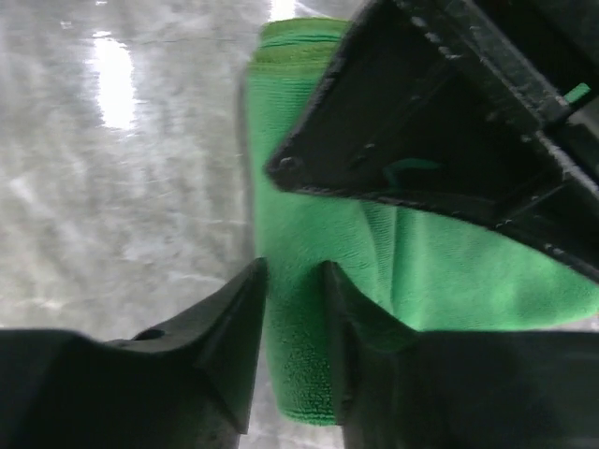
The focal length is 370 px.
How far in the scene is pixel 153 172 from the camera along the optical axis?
0.16 meters

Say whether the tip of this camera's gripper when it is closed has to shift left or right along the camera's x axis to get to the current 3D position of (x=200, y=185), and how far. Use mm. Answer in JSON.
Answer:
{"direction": "left", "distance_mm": 44}

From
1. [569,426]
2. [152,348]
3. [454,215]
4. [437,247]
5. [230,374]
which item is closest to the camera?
[569,426]

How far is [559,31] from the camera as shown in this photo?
6.9 cm

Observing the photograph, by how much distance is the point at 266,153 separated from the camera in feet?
0.47

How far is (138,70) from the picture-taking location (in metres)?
0.15

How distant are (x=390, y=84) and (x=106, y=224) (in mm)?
135

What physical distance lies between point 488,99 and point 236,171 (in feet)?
0.38

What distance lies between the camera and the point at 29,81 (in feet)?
0.48

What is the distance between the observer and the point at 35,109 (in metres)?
0.15

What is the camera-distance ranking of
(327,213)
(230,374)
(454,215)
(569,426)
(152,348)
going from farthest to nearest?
1. (327,213)
2. (454,215)
3. (230,374)
4. (152,348)
5. (569,426)

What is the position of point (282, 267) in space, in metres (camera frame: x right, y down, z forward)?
(-0.010, 0.018, 0.148)

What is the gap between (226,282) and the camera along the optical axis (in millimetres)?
180

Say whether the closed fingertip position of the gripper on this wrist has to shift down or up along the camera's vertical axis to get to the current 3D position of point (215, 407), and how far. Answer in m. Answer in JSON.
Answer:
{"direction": "down", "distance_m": 0.018}

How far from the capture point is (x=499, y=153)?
96 mm

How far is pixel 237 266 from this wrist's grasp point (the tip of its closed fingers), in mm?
42

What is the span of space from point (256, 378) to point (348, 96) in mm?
152

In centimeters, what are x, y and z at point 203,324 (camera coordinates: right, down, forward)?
(-2.4, 2.3, 8.4)

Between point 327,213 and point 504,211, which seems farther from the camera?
point 327,213

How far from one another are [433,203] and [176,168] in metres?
0.11

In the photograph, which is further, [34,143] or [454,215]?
[34,143]

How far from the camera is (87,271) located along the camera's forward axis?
0.17m

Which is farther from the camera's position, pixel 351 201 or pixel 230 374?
pixel 351 201

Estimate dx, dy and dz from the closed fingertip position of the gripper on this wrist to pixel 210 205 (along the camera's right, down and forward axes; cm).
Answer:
(-4.0, -2.7, 2.2)

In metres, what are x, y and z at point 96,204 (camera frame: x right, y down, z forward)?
(-0.093, -0.008, 0.161)

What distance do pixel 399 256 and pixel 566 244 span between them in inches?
3.83
